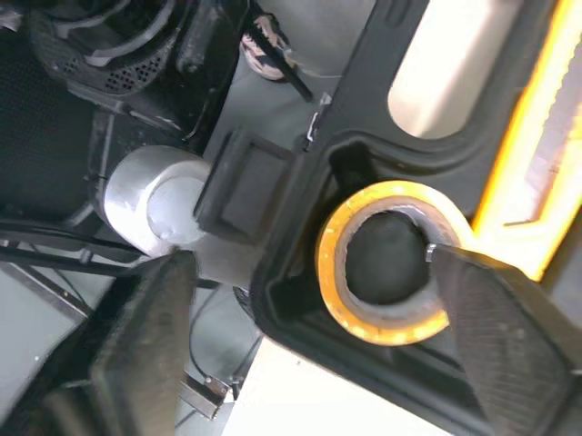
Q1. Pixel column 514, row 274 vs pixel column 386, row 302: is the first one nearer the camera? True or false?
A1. True.

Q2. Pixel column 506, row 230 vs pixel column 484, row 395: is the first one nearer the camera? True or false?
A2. False.

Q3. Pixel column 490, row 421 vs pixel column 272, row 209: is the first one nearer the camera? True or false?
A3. True.

